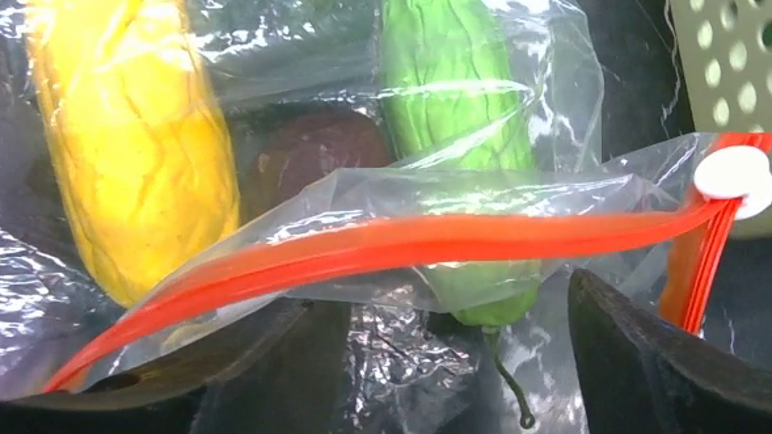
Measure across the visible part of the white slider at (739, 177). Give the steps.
Physical size ~ 1.4 cm
Edges: (725, 198), (759, 150)
Size in the image = sqrt((759 - 725)**2 + (198 - 150)**2) = 59 px
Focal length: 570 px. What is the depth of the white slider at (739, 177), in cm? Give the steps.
Distance = focal length * physical size / size in the image = 570 * 1.4 / 59 = 13.5 cm
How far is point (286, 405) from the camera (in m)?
0.101
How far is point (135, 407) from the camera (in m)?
0.058
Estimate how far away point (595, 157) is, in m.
0.218
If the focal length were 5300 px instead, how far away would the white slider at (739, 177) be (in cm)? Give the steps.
Distance = focal length * physical size / size in the image = 5300 * 1.4 / 59 = 125.8 cm
